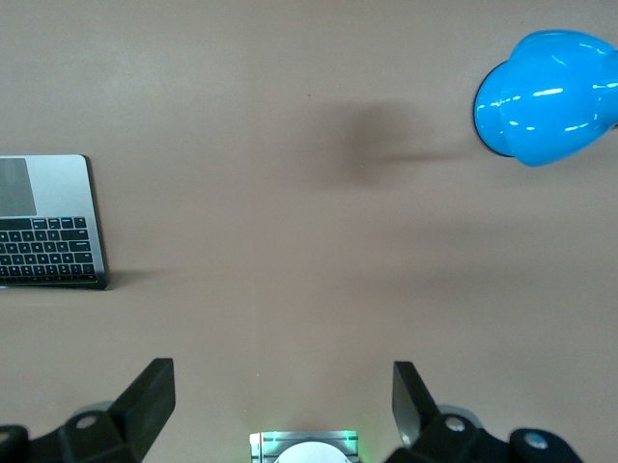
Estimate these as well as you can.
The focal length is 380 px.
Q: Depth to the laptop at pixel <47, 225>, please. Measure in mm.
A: about 560 mm
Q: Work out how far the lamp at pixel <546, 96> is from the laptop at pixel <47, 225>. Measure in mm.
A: about 655 mm
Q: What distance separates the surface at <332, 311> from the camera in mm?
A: about 619 mm
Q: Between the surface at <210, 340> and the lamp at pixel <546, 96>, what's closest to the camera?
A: the lamp at pixel <546, 96>
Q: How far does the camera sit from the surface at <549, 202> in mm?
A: about 584 mm
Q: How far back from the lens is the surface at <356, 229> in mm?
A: about 585 mm
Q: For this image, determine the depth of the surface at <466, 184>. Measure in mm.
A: about 573 mm
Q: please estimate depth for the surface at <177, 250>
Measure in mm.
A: about 584 mm
